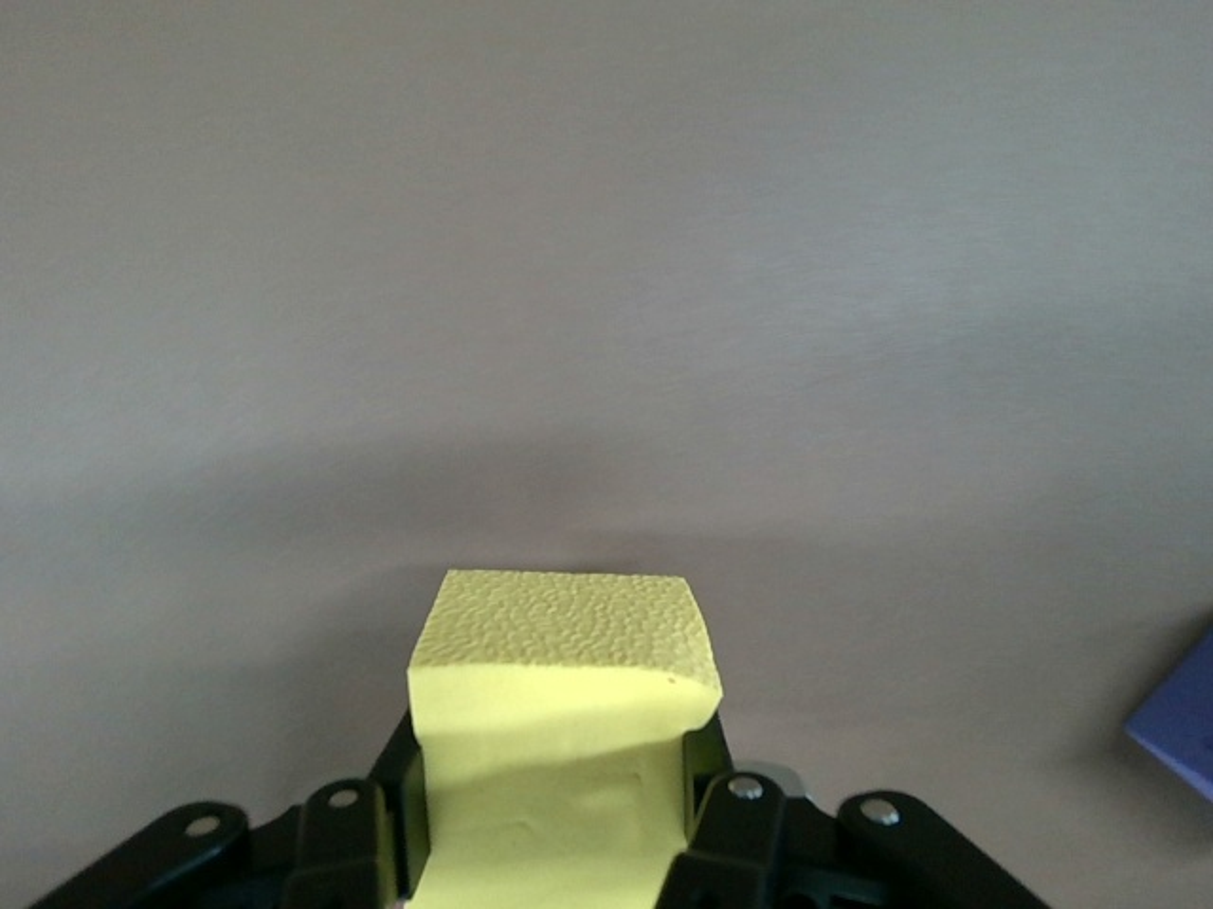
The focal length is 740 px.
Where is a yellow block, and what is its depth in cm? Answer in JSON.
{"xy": [558, 686], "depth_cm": 13.5}
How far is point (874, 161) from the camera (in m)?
0.23
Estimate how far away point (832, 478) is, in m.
0.24
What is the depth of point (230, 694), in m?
0.24
